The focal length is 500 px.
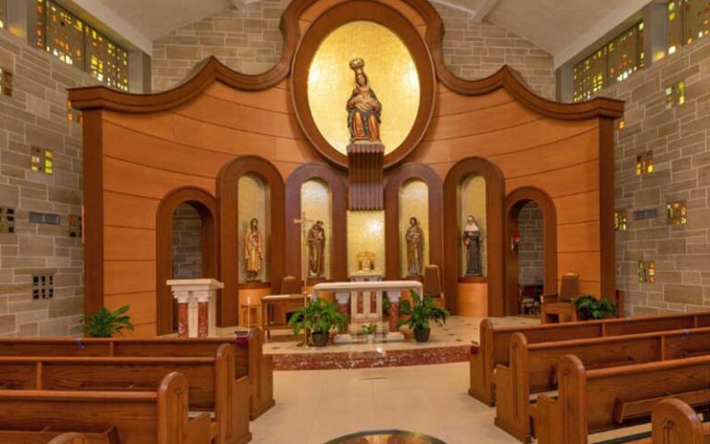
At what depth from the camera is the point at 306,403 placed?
15.4 ft

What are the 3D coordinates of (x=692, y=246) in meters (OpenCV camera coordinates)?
(5.26, 0.38, 7.71)

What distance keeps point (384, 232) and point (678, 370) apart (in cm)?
756

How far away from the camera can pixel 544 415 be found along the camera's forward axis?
3.14m

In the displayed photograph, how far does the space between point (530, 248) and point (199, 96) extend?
855 centimetres

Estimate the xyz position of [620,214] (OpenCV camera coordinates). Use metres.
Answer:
(5.09, -0.15, 9.50)

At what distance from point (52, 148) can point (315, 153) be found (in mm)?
4639

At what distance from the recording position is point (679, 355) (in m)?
3.93

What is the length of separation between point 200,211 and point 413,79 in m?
5.23

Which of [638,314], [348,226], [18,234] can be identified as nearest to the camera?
[18,234]

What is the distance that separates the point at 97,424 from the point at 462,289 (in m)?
8.43

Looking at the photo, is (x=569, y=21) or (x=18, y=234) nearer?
(x=18, y=234)

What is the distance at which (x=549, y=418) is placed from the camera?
3059mm

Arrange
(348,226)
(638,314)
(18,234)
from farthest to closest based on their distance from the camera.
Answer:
(348,226) > (638,314) > (18,234)

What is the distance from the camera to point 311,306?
672cm

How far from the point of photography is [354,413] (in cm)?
432

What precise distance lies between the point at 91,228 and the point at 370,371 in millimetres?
4533

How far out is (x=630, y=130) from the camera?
30.2ft

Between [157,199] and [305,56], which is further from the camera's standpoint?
[305,56]

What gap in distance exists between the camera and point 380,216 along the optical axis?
409 inches

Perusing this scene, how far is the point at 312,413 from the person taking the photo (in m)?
4.36

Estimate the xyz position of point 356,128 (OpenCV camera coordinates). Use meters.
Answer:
(0.03, -1.89, 9.96)
